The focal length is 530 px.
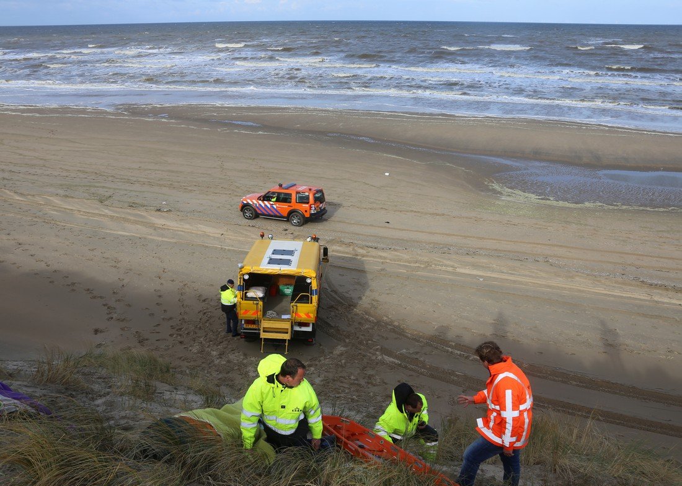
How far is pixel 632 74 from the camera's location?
51.7 meters

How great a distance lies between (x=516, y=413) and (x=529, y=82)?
1899 inches

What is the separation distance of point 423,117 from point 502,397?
97.8 feet

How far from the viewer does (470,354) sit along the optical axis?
10.4 meters

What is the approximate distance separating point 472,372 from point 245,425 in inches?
233

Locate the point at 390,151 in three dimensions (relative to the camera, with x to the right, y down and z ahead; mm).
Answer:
(2416, -4443, 25703)

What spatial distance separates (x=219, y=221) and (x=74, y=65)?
5793 cm

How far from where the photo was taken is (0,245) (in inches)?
569

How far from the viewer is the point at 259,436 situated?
5.31 meters

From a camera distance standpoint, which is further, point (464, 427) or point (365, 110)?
point (365, 110)

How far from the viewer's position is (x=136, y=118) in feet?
102

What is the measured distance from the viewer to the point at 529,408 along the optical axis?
509cm

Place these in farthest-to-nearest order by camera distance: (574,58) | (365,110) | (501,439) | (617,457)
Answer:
1. (574,58)
2. (365,110)
3. (617,457)
4. (501,439)

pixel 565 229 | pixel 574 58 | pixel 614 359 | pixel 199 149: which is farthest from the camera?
pixel 574 58

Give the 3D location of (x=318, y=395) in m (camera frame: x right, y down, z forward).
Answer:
(-0.37, 2.54, 8.85)

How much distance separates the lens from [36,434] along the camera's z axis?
471 cm

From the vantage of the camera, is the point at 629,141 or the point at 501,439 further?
the point at 629,141

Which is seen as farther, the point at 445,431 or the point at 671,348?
the point at 671,348

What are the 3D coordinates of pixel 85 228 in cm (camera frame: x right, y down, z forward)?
(-761, -43, 1583)

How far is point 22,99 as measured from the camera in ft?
130

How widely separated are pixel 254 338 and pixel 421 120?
2439 cm

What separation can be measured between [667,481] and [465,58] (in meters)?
66.2

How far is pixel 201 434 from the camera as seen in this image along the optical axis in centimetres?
544
